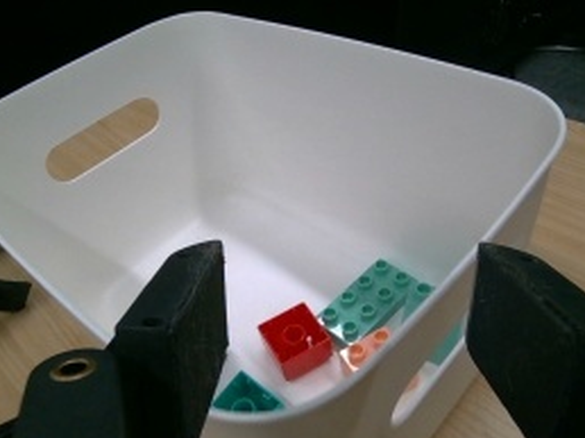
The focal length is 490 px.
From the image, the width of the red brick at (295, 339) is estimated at 0.034 m.
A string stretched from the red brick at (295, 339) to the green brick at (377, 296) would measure 0.056 m.
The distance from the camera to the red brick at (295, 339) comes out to 0.289 m.
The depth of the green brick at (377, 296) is 0.300 m.
